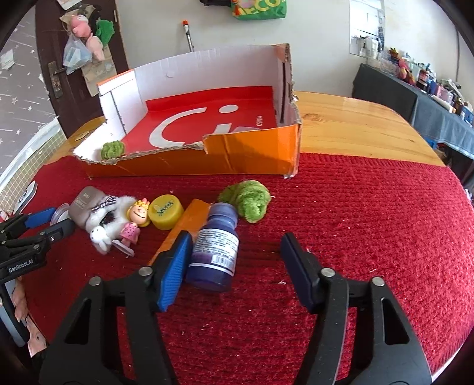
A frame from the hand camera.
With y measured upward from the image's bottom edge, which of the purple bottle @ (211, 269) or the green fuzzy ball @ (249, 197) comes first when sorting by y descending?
the green fuzzy ball
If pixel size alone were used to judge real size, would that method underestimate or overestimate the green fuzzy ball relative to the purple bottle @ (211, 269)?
underestimate
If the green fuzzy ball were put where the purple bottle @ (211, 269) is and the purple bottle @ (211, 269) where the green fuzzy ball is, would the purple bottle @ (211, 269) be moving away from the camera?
yes
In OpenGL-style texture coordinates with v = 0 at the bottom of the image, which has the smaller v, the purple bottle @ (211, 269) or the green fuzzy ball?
the purple bottle
